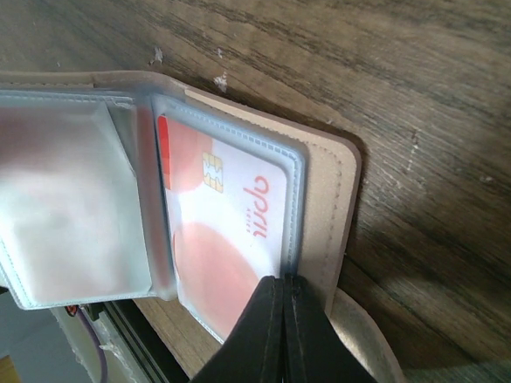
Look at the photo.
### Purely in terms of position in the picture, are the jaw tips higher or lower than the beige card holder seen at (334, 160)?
Lower.

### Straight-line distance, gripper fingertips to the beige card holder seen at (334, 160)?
Approximately 0.044 m.

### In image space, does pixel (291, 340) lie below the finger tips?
Yes.

